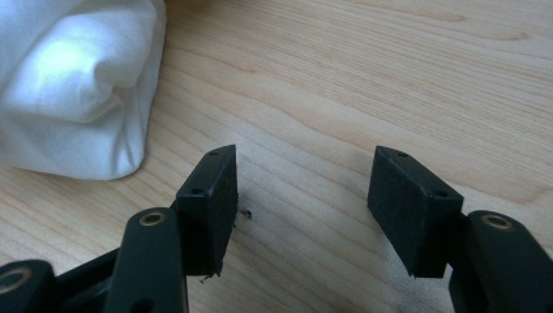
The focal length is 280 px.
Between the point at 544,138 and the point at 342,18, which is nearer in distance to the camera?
the point at 544,138

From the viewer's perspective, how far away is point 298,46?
0.566 feet

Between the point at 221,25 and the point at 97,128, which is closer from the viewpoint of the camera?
the point at 97,128

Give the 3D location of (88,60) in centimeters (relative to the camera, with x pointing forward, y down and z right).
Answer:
(10.6, -3.6, -7.1)

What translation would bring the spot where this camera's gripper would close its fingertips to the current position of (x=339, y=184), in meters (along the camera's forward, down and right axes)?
(0.023, 0.005, 0.022)

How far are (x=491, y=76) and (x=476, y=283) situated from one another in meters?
0.134

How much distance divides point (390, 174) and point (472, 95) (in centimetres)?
9.8

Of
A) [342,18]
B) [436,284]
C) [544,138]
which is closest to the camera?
[436,284]

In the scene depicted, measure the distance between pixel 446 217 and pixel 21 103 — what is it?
14.7cm

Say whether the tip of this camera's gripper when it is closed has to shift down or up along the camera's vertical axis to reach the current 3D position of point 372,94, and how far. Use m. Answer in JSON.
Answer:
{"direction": "up", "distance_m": 0.042}

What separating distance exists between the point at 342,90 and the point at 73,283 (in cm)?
14.1

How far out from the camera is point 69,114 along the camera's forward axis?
11.2 cm

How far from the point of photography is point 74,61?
10.5 centimetres

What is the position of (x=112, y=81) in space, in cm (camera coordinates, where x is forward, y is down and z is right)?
(11.8, -3.2, -6.8)

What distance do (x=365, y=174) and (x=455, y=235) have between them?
0.214 feet

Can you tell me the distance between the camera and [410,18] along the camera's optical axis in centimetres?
17.5

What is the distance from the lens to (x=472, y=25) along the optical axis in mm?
167

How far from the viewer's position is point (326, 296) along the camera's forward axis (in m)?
0.116

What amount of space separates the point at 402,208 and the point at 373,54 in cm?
11.5

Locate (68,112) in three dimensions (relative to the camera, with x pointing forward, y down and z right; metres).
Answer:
(0.111, -0.018, -0.082)

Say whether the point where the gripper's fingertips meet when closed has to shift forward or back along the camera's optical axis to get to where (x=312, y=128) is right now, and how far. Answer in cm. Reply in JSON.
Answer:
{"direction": "forward", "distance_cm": 3.6}

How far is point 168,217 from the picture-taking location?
0.067 m

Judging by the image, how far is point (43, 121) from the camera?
11.7 centimetres

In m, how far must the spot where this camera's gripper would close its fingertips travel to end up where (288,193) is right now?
0.025

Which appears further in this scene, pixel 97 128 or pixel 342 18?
pixel 342 18

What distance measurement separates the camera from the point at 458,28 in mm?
167

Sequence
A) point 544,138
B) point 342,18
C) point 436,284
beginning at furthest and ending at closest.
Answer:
1. point 342,18
2. point 544,138
3. point 436,284
